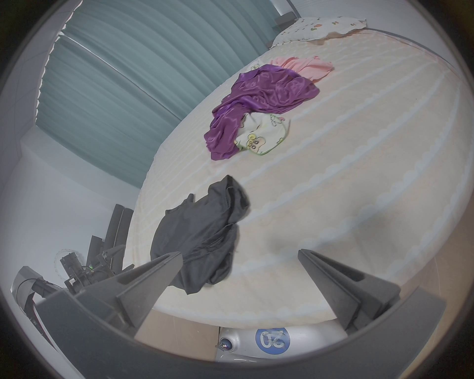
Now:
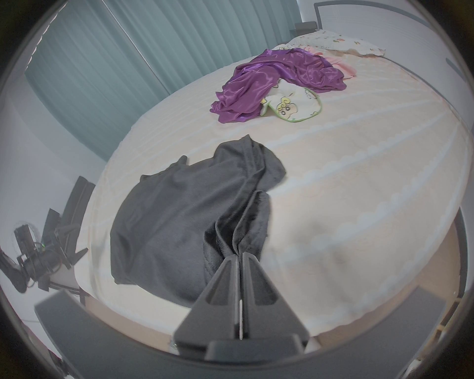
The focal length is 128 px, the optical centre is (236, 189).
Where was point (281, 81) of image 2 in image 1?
[246, 117]
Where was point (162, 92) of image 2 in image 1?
[173, 120]
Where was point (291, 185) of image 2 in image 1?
[252, 217]
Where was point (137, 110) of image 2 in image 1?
[155, 140]
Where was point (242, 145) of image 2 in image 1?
[221, 187]
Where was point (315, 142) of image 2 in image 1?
[275, 173]
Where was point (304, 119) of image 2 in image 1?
[270, 149]
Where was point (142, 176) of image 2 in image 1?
[166, 210]
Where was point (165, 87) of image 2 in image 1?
[174, 115]
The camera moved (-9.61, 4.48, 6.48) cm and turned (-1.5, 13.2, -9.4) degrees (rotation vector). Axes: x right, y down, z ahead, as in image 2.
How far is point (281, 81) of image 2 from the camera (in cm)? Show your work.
Same point in image 1: (246, 117)
Lens distortion: too large to triangulate
Estimated depth ≈ 19.3 cm
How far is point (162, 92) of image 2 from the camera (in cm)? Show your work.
Same point in image 1: (173, 120)
Lens distortion: too large to triangulate
Estimated depth ≈ 111.2 cm
